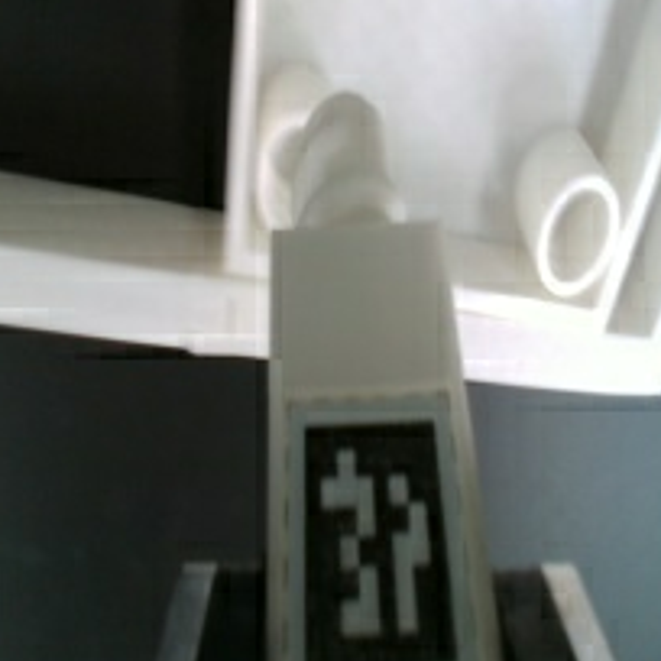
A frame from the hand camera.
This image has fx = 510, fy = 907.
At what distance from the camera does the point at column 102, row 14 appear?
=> 19.0 centimeters
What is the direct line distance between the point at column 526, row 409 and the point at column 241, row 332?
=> 16.3 centimeters
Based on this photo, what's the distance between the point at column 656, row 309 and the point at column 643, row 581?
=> 16.9 centimeters
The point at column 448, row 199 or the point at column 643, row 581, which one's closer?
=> the point at column 448, row 199
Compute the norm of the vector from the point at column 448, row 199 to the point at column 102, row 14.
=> 14.5 centimeters
